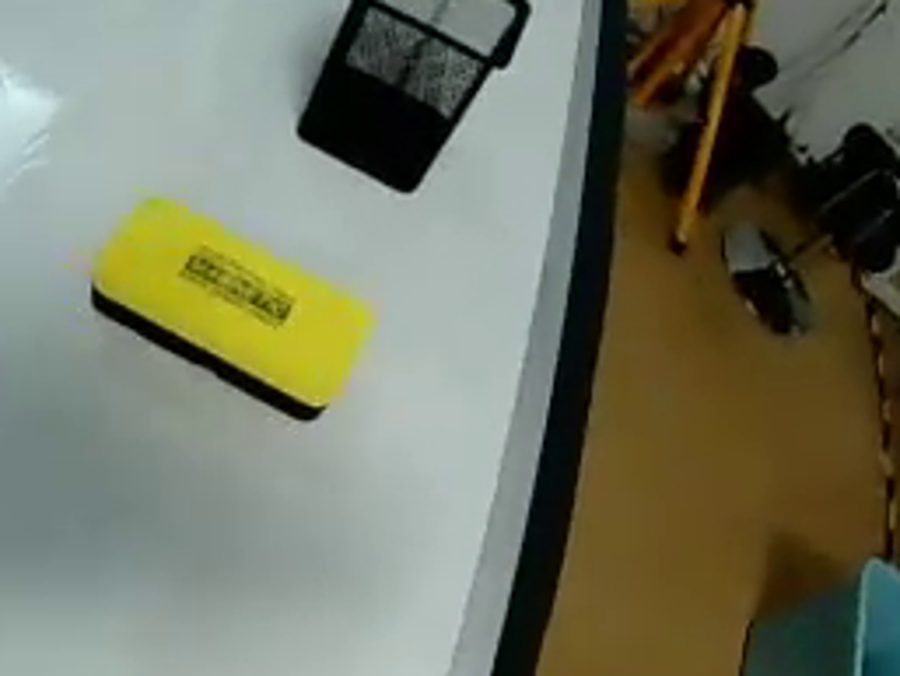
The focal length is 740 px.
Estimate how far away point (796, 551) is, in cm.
144.9
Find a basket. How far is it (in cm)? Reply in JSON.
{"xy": [425, 33], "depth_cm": 29.2}
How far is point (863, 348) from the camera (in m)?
1.921
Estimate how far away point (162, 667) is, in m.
0.242
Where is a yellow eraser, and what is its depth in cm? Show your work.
Position in the image: (278, 330)
Edge pixels: (111, 242), (348, 370)
Size in the image = √((348 − 111)² + (370 − 242)²) = 269 px
Actual size ≈ 11.0 cm
Distance = focal length × actual size / size in the image = 740 × 11.0 / 269 = 30.3 cm
